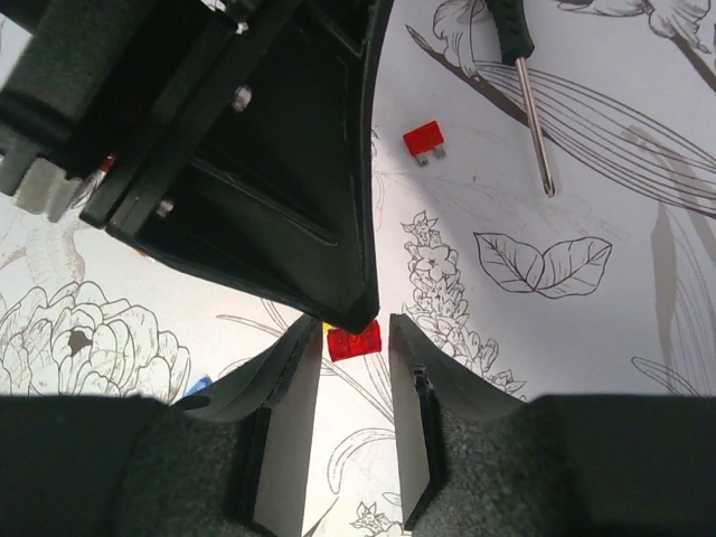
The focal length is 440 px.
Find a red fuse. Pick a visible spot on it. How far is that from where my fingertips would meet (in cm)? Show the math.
Where the fingertips would meet: at (344, 324), depth ≈ 14.9 cm
Red fuse: at (344, 344), depth ≈ 15.0 cm
Ahead = object depth - fingertip depth = 15.0 - 14.9 = 0.1 cm
Right of the fingertips ≈ 0.0 cm
Down from the fingertips ≈ 0.7 cm
Straight-line distance = sqrt(ahead^2 + right^2 + down^2) = sqrt(0.1^2 + 0.0^2 + 0.7^2) = 0.7 cm
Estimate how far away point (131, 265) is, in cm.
25.6
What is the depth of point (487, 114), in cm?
22.7
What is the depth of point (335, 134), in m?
0.109
